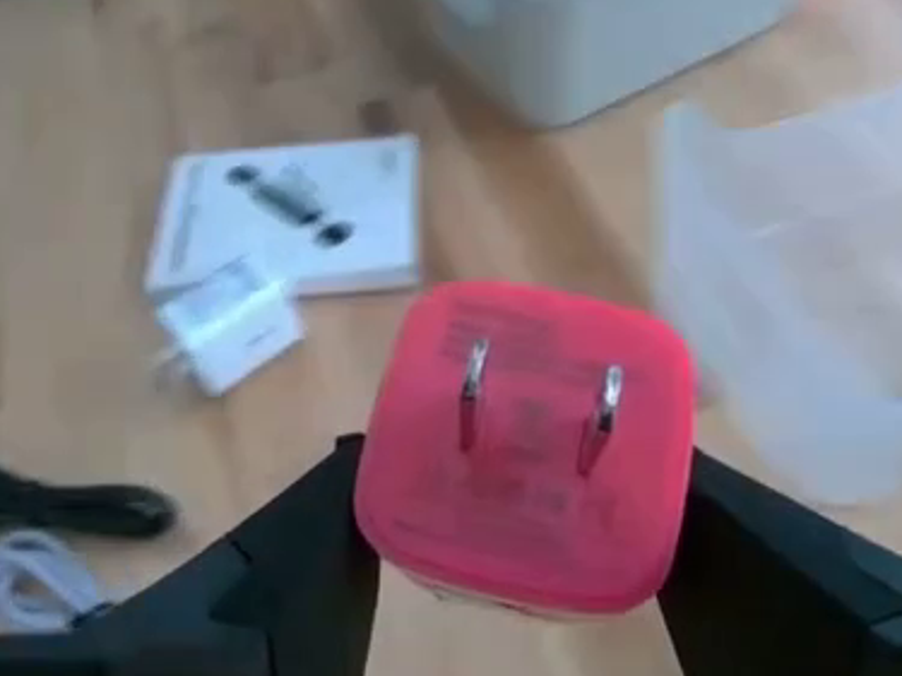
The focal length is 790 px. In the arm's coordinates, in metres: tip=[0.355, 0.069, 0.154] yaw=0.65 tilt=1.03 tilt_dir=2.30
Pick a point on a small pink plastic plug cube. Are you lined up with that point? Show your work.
Small pink plastic plug cube: at (527, 448)
Going straight down, the gripper lands at: (522, 465)
Offset right in the image ~ 0.001 m
Offset up in the image ~ -0.013 m (measured parallel to the ground, though from here the point appears above the landing spot)
Image right, in the arm's axes = (cos(yaw), sin(yaw)) = (cos(0.65), sin(0.65)) = (0.796, 0.605)
Image up, in the arm's axes = (-sin(yaw), cos(yaw)) = (-0.605, 0.796)
Move = offset right * image right + offset up * image up = 0.001 * (0.796, 0.605) + (-0.013) * (-0.605, 0.796) = (0.009, -0.010) m
New position = tip + move = (0.355, 0.069) + (0.009, -0.010) = (0.364, 0.059) m
Length of the move = sqrt(0.009**2 + (-0.010)**2) = 0.013 m
Lined up (within 0.02 m)? 0.013 < 0.02, so yes
